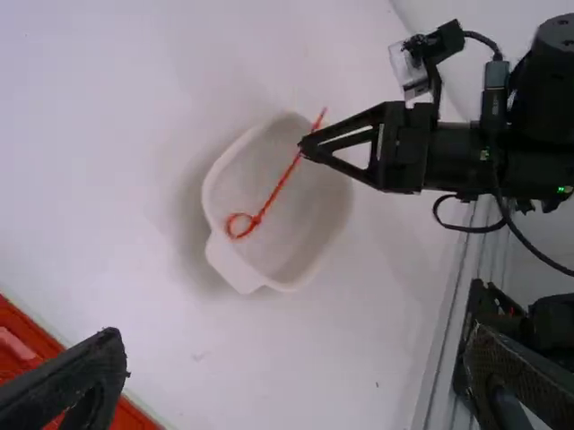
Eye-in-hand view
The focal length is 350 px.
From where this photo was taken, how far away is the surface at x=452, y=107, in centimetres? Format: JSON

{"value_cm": 85.2}

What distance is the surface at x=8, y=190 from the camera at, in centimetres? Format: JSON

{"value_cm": 24.2}

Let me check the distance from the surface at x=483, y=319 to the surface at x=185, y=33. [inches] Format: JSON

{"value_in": 22.2}

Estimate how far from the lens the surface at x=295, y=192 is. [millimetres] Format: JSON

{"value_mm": 419}

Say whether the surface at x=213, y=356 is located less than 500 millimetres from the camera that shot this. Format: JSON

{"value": true}

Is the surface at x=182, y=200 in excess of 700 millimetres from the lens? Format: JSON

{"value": false}

